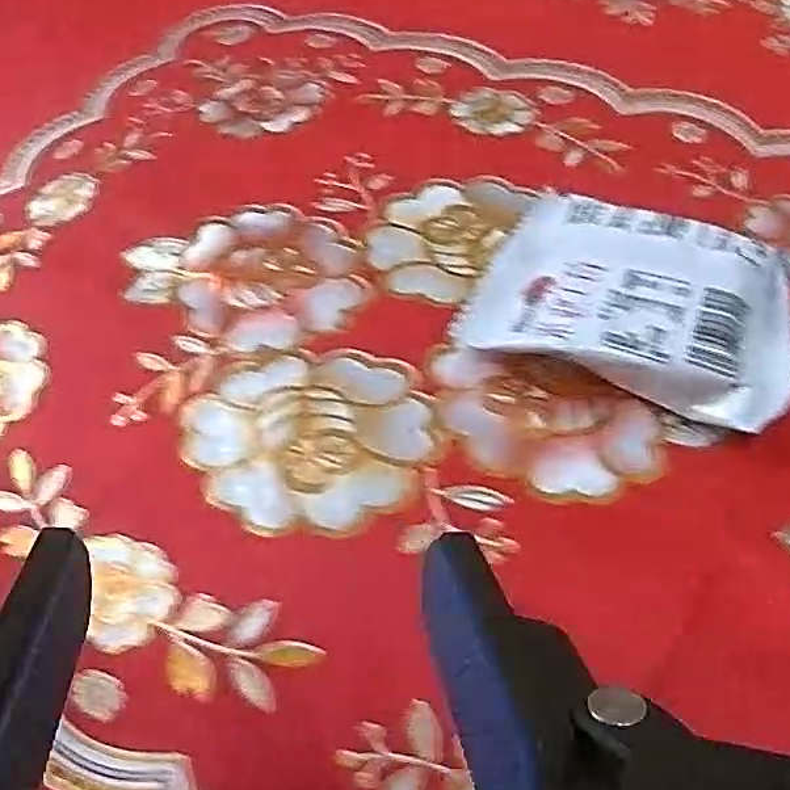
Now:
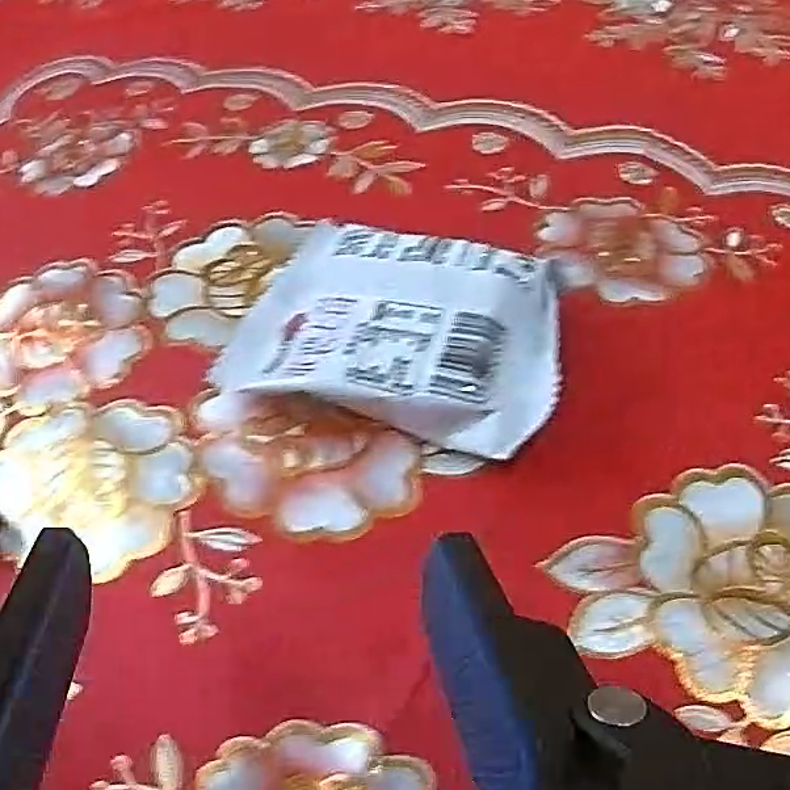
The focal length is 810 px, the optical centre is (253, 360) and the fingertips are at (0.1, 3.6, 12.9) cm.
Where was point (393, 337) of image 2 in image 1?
[646, 306]
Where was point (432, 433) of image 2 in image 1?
[678, 404]
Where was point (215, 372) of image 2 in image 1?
[456, 327]
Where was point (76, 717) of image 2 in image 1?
[313, 681]
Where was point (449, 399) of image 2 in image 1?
[706, 370]
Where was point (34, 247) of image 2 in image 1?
[225, 188]
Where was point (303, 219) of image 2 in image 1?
[519, 186]
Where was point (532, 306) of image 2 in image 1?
[764, 290]
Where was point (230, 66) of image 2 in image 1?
[415, 29]
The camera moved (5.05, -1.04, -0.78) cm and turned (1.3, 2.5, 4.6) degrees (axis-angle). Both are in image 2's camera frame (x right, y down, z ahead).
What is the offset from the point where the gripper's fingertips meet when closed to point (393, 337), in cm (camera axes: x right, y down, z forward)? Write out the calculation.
Same point in image 1: (646, 306)
Lens distortion: too large to triangulate
Estimated depth ≈ 18.4 cm
Right of the camera = (x − centre x) × depth / focal length = (393 − 253) × 18.4 / 810 = 3.2 cm
Down from the camera = (y − centre y) × depth / focal length = (337 − 360) × 18.4 / 810 = -0.5 cm
Offset = (right, down, depth) − fingertips = (3.2, -0.5, 18.4) − (0.1, 3.6, 12.9) = (3.1, -4.1, 5.5) cm
Between the fingers? no
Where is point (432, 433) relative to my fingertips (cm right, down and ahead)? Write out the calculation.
Same point in image 1: (678, 404)
Lens distortion: too large to triangulate
Estimated depth ≈ 17.9 cm
Right of the camera = (x − centre x) × depth / focal length = (432 − 253) × 17.9 / 810 = 4.0 cm
Down from the camera = (y − centre y) × depth / focal length = (433 − 360) × 17.9 / 810 = 1.6 cm
Offset = (right, down, depth) − fingertips = (4.0, 1.6, 17.9) − (0.1, 3.6, 12.9) = (3.9, -2.0, 5.0) cm
Between the fingers? no
